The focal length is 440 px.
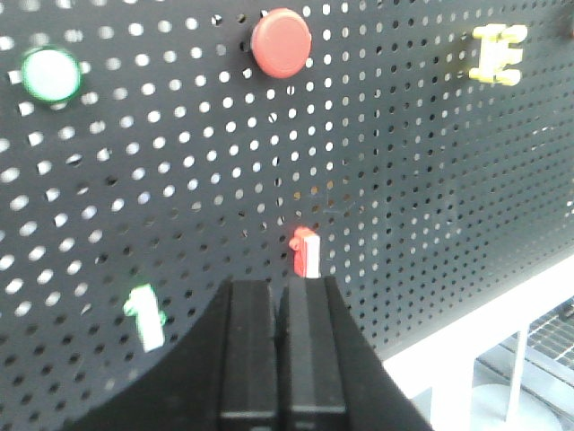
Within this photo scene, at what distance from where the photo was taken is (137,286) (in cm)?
28.1

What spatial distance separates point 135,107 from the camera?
24.8cm

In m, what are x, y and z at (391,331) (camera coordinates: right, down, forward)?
(0.113, 0.134, 0.439)

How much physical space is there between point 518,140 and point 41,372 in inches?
17.97

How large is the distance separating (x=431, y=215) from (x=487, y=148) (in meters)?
0.088

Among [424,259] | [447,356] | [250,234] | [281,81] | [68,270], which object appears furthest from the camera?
[447,356]

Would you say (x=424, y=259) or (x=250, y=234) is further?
(x=424, y=259)

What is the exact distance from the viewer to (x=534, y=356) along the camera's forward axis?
130.6 centimetres

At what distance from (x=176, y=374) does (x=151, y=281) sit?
0.732ft

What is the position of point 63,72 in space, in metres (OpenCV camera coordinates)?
(-0.104, -0.060, 0.214)

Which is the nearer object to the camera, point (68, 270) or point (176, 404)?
point (176, 404)

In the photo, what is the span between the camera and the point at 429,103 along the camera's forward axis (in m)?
0.366

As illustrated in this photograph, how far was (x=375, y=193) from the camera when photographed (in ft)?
1.205

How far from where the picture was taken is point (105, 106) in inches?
9.46

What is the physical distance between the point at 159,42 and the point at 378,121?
0.581 feet

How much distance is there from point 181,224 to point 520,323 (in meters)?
0.437

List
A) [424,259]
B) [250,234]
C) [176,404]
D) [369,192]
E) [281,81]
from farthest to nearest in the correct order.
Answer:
1. [424,259]
2. [369,192]
3. [250,234]
4. [281,81]
5. [176,404]

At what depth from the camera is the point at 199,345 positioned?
0.082 meters

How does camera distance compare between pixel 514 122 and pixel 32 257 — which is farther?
pixel 514 122

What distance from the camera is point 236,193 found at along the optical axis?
30.3 centimetres

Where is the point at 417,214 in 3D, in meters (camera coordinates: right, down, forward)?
(0.127, 0.016, 0.402)

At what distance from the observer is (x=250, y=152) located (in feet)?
0.963

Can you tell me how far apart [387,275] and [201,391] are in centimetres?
36.6
